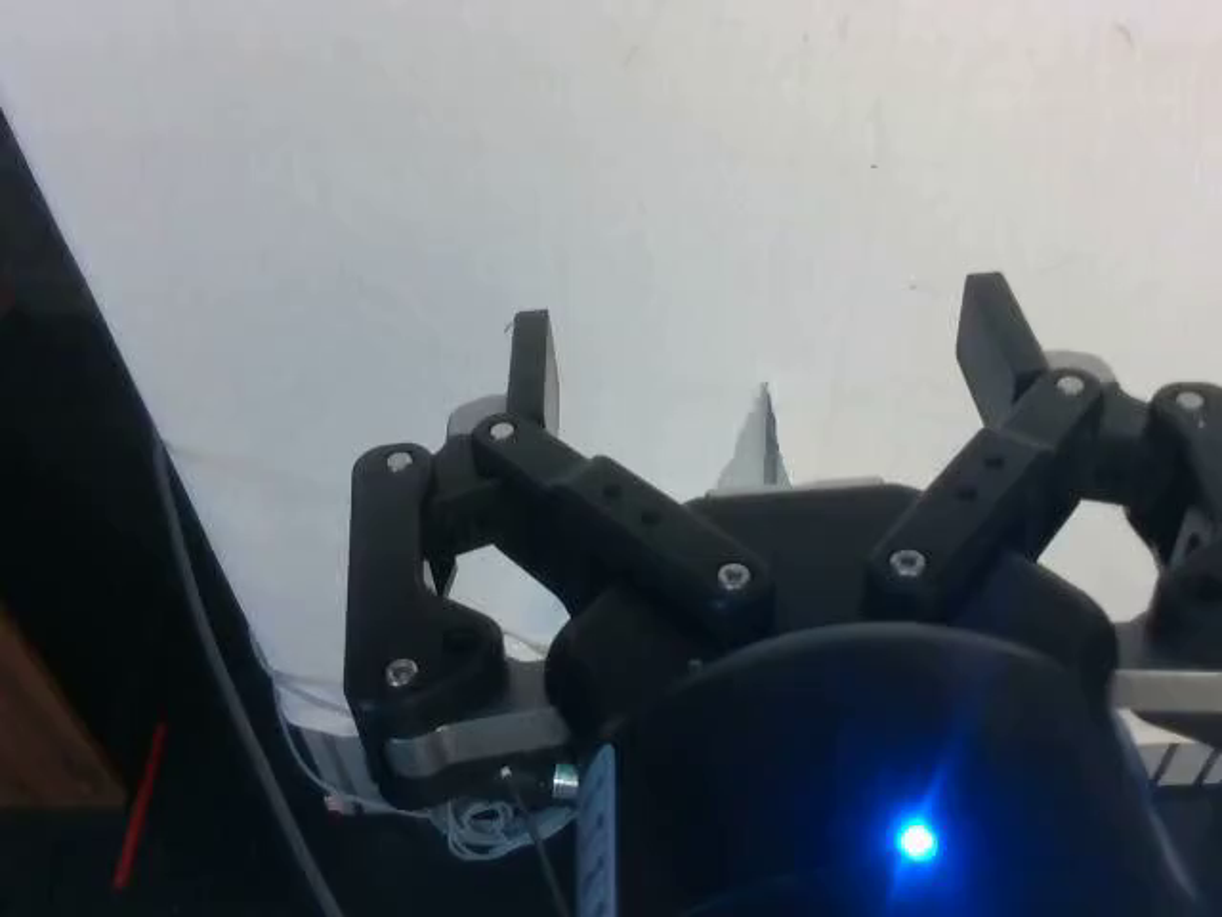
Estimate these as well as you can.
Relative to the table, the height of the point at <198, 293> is 0.0 inches.
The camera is 20.6 inches above the table.
